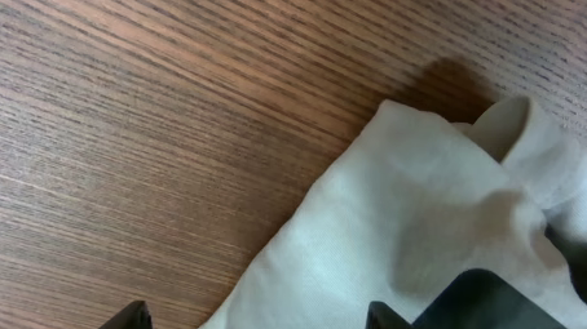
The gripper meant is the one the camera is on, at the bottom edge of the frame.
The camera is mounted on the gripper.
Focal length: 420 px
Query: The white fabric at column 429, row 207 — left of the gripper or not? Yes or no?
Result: No.
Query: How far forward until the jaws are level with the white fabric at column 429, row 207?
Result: 1.0 in in the pointing direction.
